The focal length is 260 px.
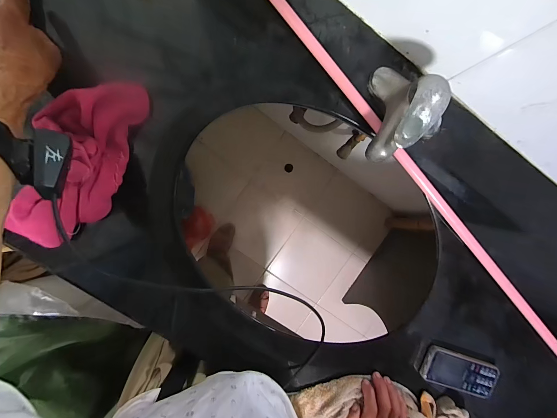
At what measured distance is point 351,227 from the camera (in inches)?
48.08

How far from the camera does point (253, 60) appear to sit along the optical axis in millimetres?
396

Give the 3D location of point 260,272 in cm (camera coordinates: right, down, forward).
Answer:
(-8.5, 29.3, 121.9)

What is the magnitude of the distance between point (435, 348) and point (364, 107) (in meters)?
0.41

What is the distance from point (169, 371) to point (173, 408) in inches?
9.17

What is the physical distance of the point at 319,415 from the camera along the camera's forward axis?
0.42 metres

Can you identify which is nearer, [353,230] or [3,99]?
[3,99]

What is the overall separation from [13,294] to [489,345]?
0.89 meters

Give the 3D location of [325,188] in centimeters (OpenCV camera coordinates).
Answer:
(21.7, -9.4, 121.8)

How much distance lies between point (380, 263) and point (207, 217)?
2.653ft

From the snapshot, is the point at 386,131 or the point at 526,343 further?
the point at 526,343

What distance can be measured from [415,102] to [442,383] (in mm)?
447

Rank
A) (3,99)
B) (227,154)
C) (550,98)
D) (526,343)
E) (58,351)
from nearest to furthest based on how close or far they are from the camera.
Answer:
(3,99) < (550,98) < (526,343) < (58,351) < (227,154)

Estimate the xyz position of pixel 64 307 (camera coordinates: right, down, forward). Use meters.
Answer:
(-0.446, 0.205, 0.550)

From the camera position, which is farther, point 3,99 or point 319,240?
point 319,240

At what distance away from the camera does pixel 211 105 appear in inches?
15.63

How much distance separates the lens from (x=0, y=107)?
25.3 cm

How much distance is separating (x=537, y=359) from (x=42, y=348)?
2.895 ft

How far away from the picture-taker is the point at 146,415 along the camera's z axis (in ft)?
0.71

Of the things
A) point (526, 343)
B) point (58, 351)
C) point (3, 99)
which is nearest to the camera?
point (3, 99)

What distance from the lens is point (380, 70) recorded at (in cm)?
39.7

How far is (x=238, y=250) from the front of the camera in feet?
3.97

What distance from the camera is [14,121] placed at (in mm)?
270
